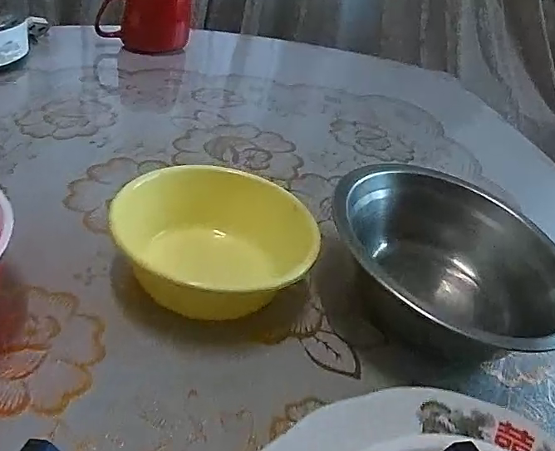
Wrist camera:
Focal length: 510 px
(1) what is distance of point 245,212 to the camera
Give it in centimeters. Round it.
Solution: Its depth is about 32 centimeters.
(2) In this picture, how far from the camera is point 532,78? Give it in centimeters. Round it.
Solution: Estimated at 183 centimeters.
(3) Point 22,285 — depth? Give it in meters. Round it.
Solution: Point 22,285 sits about 0.26 meters away.
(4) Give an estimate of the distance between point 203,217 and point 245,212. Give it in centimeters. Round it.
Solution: It comes to 3 centimeters.
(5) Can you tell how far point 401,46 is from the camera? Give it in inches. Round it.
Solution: Depth: 67 inches.
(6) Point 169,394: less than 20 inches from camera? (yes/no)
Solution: Yes
